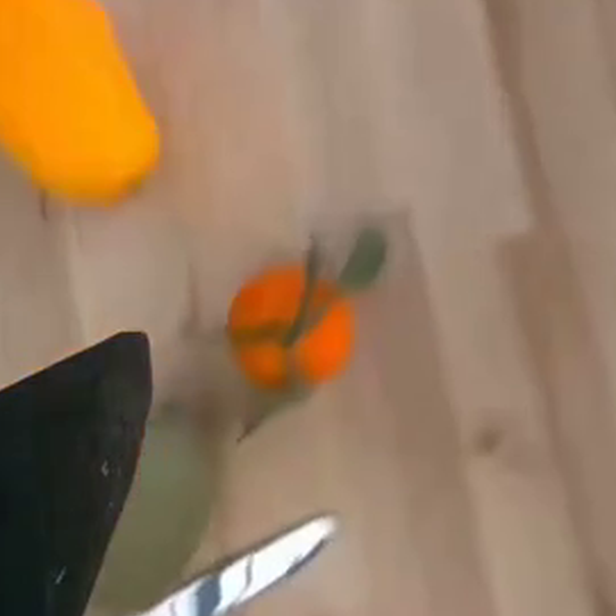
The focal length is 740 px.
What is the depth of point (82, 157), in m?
0.254
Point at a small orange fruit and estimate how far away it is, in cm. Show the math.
Position in the image: (305, 362)
Edges: (228, 326), (353, 326)
Apparent size = 353 - 228 = 125 px
Physical size: about 4.3 cm
Depth = focal length * physical size / apparent size = 740 * 4.3 / 125 = 25.5 cm
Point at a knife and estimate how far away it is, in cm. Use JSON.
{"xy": [246, 576], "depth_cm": 27.1}
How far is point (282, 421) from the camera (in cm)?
27.8
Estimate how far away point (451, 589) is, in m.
0.270
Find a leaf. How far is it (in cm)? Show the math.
Position in the image: (362, 271)
Edges: (352, 290), (380, 230)
Apparent size = sqrt((380 - 352)^2 + (290 - 230)^2) = 66 px
Physical size: about 2.5 cm
Depth = focal length * physical size / apparent size = 740 * 2.5 / 66 = 28.0 cm
